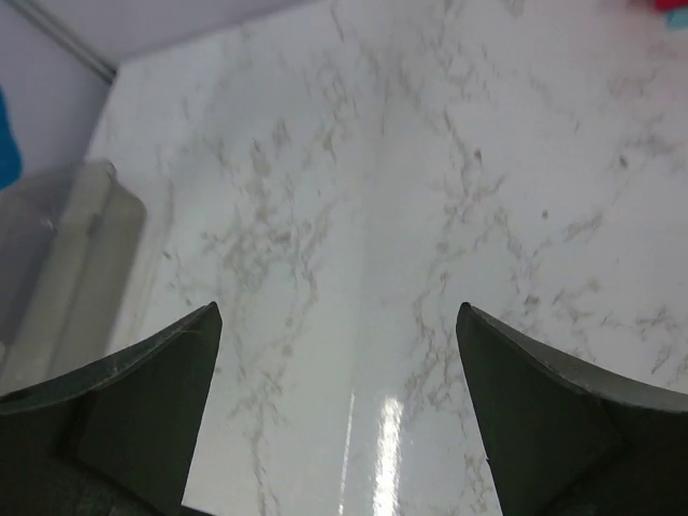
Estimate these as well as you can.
**Question:** What's the distance from my viewpoint to the spot at pixel x=439, y=466 in inches? Number only.
**Answer:** 13.6

**Question:** camera to the spot at pixel x=501, y=40 distance pls
[inches] Number only.
**Answer:** 18.6

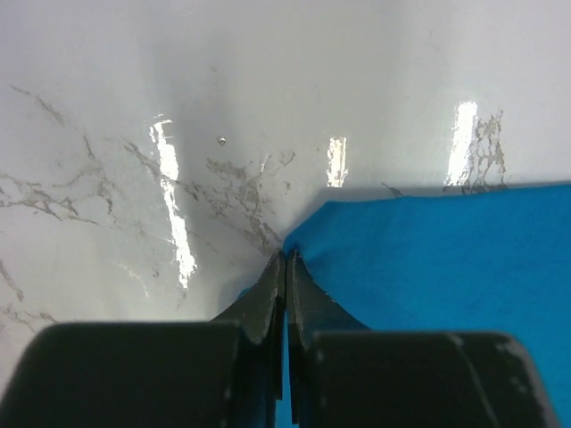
**Question:** What's the distance from my viewpoint to the spot at pixel x=323, y=22 in inches? Number only.
**Answer:** 4.7

**Question:** camera to the spot at pixel x=281, y=201 distance pls
[inches] Number only.
**Answer:** 5.6

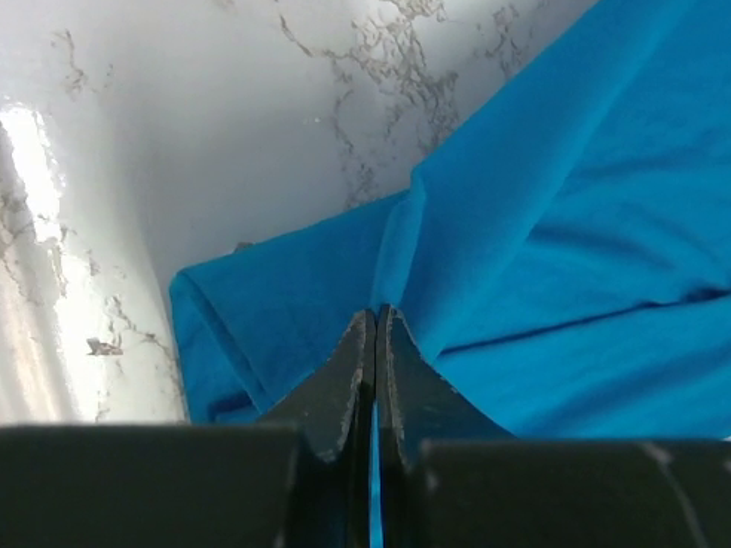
**Question:** What's the distance from my viewpoint to the spot at pixel x=528, y=48 in inches? Number only.
**Answer:** 9.5

**Question:** camera to the spot at pixel x=135, y=412 distance pls
[inches] Number only.
**Answer:** 9.2

